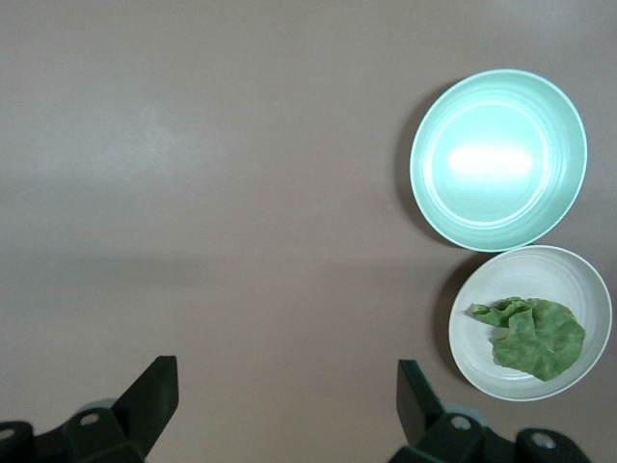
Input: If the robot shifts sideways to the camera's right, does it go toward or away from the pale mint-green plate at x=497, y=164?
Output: toward
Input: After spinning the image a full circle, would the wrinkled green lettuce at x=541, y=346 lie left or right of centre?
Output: right
